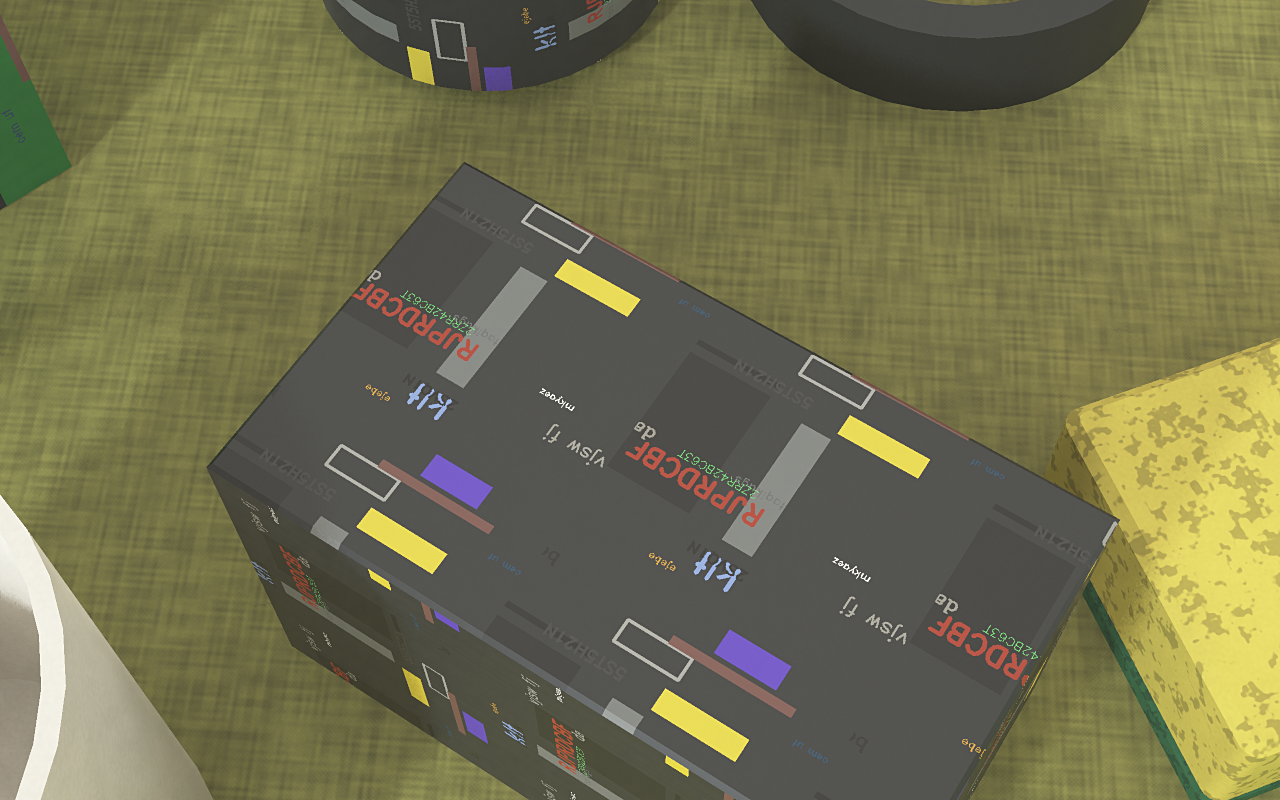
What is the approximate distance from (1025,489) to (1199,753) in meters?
0.073

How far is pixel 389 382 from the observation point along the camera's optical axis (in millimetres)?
283

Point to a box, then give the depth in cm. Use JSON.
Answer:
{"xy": [642, 531], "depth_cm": 27.1}

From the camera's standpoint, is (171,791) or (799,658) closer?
(799,658)

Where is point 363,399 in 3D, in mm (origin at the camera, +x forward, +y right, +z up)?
(282, -41, 0)

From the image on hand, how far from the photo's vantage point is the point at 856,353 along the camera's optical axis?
0.370m

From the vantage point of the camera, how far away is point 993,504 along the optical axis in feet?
0.895

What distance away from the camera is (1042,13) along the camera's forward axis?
14.94 inches

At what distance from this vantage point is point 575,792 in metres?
0.304

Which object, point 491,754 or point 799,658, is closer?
point 799,658

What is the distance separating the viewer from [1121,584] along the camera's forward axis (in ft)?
1.066

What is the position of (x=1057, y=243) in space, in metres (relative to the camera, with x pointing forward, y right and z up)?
(0.382, 0.084, 0.032)

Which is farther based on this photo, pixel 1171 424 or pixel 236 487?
pixel 1171 424

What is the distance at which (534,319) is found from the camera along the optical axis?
0.288 m

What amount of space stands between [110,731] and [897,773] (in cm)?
10.5

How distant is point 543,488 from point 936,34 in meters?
0.152

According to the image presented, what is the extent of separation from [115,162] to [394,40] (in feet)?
0.210

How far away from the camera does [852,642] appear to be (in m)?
0.263
